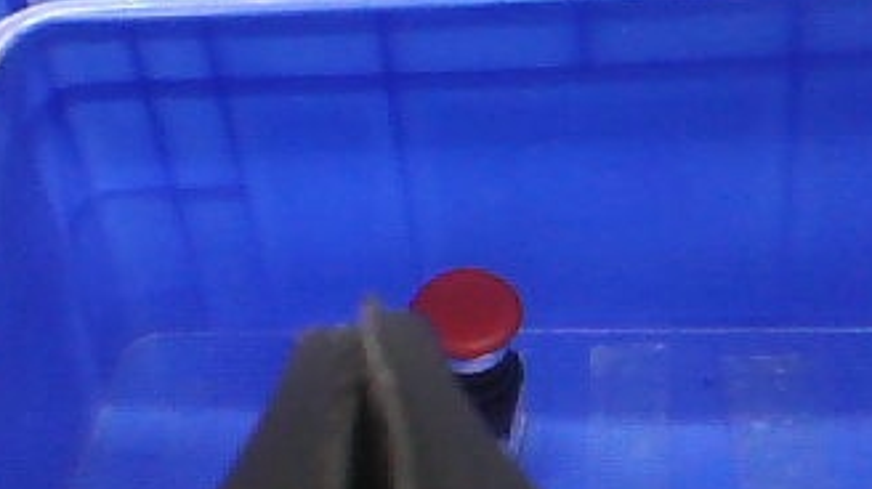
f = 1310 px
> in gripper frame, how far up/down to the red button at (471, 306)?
Down: 16.2 centimeters
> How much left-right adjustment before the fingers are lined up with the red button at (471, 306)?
Right: 4.0 centimeters
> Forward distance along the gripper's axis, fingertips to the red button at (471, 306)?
Approximately 28.9 centimeters
